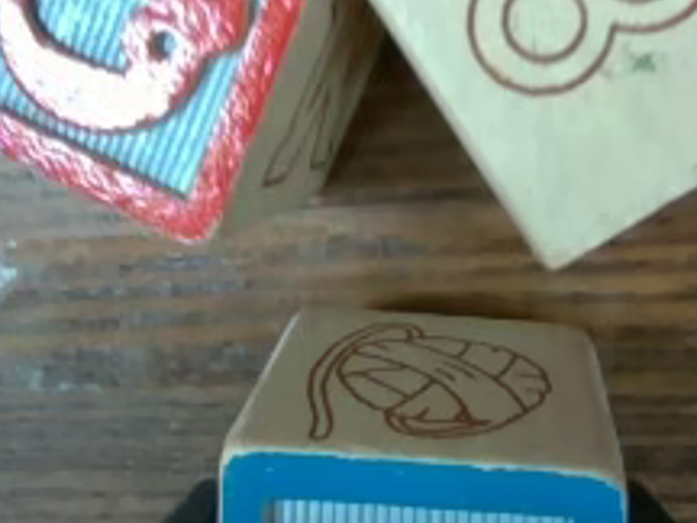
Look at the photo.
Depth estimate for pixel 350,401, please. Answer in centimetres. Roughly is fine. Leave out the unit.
9
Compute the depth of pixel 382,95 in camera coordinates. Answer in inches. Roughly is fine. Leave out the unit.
4
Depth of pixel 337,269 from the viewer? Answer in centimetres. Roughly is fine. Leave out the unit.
11
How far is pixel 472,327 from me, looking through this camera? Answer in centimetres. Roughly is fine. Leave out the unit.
11
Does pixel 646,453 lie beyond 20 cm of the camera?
No.
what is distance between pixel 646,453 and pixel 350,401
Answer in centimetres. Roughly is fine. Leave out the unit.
4
